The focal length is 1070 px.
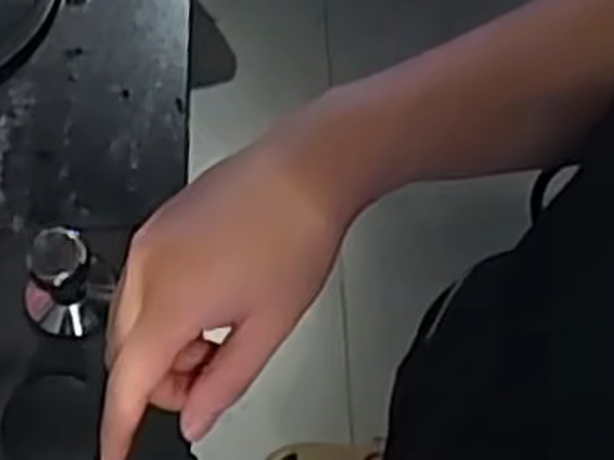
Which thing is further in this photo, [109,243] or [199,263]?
[109,243]

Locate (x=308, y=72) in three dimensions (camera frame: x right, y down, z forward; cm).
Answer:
(0.1, -26.8, 186.7)

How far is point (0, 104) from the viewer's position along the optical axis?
2.408ft

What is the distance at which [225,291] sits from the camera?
15.36 inches

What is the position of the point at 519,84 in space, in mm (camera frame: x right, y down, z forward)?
(81, -56, 430)

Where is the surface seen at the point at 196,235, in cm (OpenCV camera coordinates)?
(-4.1, 0.2, 39.2)

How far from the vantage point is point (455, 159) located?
445mm

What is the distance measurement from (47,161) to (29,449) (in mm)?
203

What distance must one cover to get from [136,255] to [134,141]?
1.105 feet

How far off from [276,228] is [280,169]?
23 mm

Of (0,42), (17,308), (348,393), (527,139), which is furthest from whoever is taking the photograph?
(348,393)

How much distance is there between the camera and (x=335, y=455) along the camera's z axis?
1.455 meters

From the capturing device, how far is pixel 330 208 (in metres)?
0.405

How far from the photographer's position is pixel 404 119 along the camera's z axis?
41.9cm

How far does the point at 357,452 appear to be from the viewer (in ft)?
4.793

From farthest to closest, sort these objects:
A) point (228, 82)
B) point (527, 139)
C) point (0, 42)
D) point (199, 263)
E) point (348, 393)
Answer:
point (228, 82) > point (348, 393) > point (0, 42) > point (527, 139) > point (199, 263)

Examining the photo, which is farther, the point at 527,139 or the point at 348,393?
the point at 348,393

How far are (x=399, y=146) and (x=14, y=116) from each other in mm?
397

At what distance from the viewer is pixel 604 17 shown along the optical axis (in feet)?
1.432

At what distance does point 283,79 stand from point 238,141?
17.3 cm

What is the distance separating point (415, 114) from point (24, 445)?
334mm

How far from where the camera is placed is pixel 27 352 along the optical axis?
0.669 m
